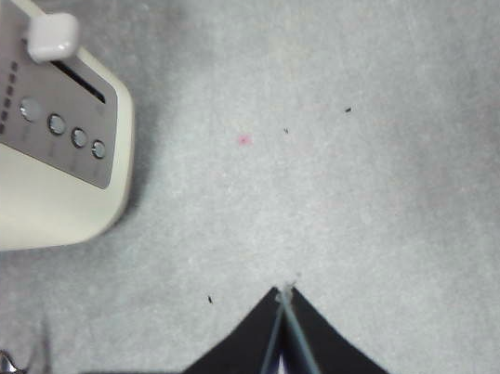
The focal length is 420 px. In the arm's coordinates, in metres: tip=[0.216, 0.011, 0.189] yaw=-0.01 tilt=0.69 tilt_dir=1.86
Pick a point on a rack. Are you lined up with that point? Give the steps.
Rack: at (6, 373)
Spot straight below the gripper: (346, 318)
Error right in the image ≈ -0.267 m
Error up in the image ≈ -0.044 m
Image right, in the arm's axes = (cos(yaw), sin(yaw)) = (cos(-0.01), sin(-0.01)) = (1.000, -0.010)
Image up, in the arm's axes = (-sin(yaw), cos(yaw)) = (0.010, 1.000)
Move = error right × image right + error up × image up = -0.267 × (1.000, -0.010) + (-0.044) × (0.010, 1.000) = (-0.267, -0.041) m
Target = tip + move = (0.216, 0.011) + (-0.267, -0.041) = (-0.051, -0.030) m
Distance to move = √((-0.267)² + (-0.041)²) = 0.270 m
Lined up (within 0.02 m)? 0.270 ≥ 0.02, so no
